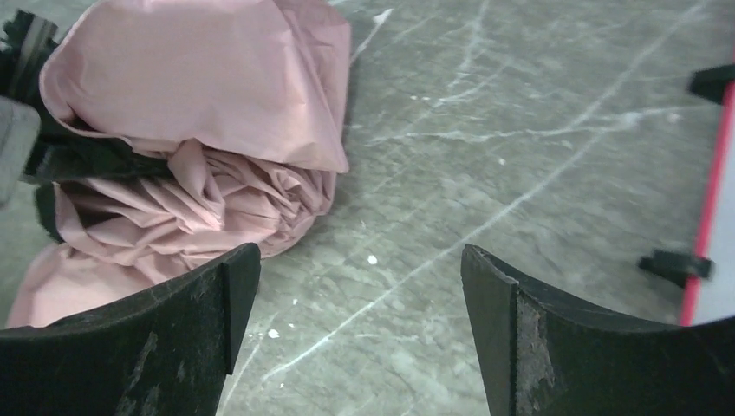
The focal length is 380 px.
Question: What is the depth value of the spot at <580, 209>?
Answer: roughly 28.9 centimetres

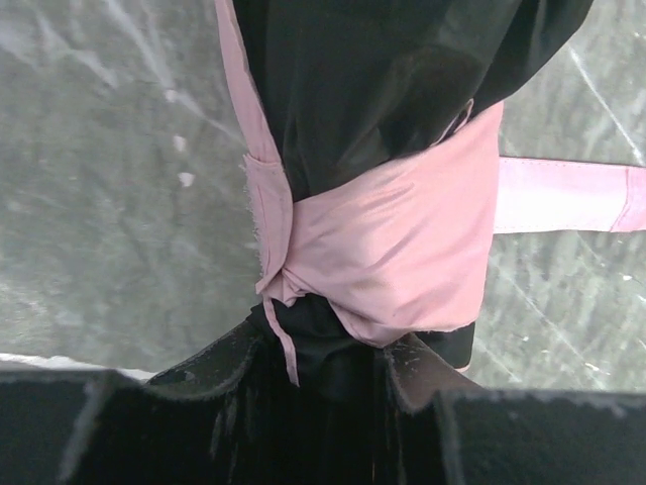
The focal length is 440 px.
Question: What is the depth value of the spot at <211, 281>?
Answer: roughly 14.8 centimetres

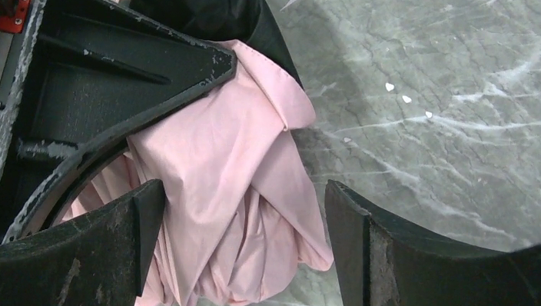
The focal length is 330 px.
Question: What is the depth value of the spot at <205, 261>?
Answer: roughly 13.1 centimetres

